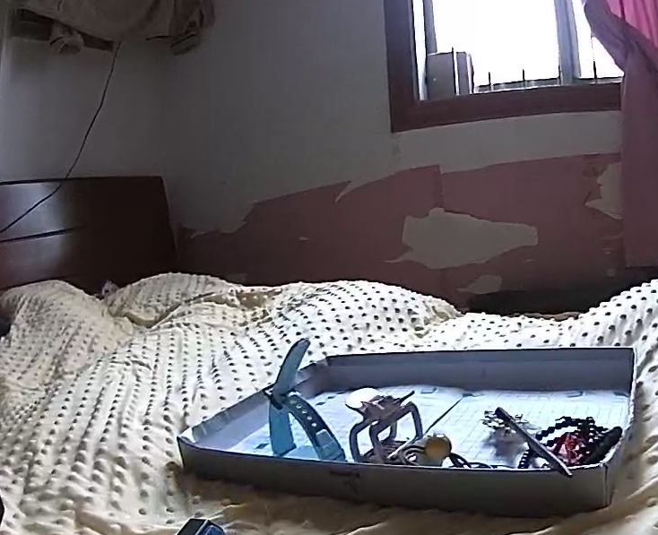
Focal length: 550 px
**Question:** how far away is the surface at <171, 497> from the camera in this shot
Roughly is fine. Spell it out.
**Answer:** thirty-eight centimetres

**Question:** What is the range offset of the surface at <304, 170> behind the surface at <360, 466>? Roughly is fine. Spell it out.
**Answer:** one hundred thirty-eight centimetres

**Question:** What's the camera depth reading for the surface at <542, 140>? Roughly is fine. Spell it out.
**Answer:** one hundred thirty-four centimetres

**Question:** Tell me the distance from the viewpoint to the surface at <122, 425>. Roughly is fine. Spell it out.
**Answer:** forty-eight centimetres

